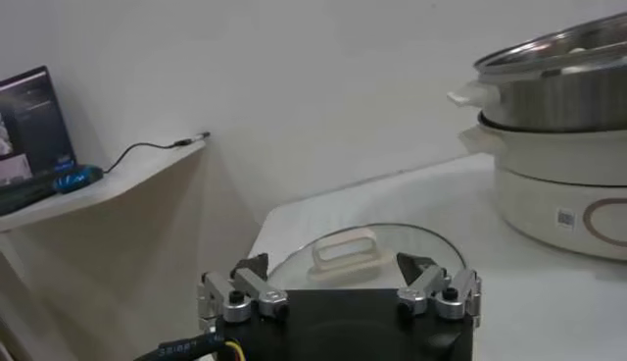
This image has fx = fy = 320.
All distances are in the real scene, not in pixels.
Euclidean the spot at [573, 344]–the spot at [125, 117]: 0.881 metres
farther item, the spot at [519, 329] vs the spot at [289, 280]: the spot at [289, 280]
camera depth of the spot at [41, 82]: 0.728 metres
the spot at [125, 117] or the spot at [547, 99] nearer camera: the spot at [547, 99]
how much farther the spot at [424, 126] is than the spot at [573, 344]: 0.445 metres
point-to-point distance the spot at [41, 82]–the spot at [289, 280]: 0.741 metres
